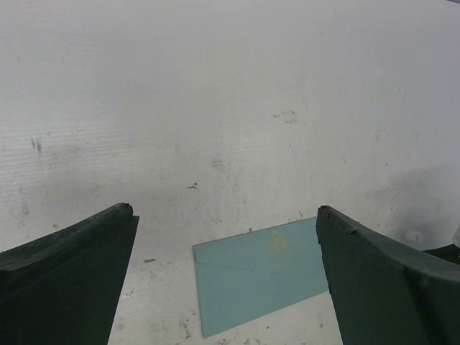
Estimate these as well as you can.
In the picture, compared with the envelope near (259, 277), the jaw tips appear higher.
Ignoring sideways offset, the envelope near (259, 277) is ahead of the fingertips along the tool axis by 0.069 m.
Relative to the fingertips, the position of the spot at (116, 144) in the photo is higher.
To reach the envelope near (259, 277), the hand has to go right.
